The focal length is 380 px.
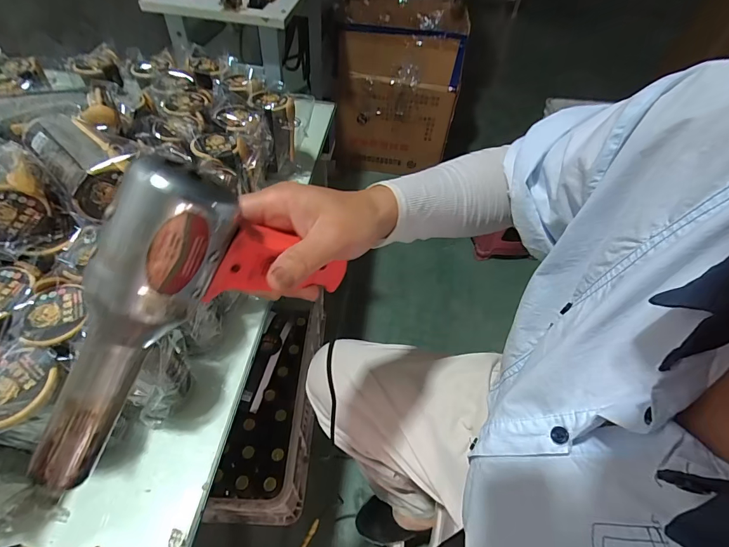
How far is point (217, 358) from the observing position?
18.67 inches

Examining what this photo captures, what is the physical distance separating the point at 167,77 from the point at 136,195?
1.932ft

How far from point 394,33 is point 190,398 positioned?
1301 millimetres

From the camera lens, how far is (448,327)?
1209mm

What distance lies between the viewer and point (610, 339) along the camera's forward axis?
9.31 inches

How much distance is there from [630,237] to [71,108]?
1.908 feet

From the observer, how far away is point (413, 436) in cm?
48.6

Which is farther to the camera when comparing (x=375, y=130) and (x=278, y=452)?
(x=375, y=130)

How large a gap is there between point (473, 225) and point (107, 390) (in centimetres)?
30.7

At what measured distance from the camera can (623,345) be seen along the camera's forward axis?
23.3cm

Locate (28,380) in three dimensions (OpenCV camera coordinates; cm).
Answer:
(-27.4, 8.7, 31.2)

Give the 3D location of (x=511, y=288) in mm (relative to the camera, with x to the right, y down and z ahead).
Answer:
(460, 47, 1183)

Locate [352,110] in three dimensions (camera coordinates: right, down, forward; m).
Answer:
(-0.046, -0.637, 1.481)

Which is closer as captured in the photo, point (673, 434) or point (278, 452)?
point (673, 434)

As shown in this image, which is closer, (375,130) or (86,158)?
(86,158)

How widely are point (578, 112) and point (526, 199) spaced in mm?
82

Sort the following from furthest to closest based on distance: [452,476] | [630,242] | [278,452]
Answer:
[278,452] > [452,476] > [630,242]

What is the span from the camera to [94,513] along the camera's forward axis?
36.7 cm

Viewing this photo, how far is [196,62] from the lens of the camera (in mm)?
672

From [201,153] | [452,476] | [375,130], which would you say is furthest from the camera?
[375,130]

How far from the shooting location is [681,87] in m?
0.219

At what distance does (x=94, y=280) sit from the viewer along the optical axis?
0.178 meters

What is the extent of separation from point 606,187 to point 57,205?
20.84 inches
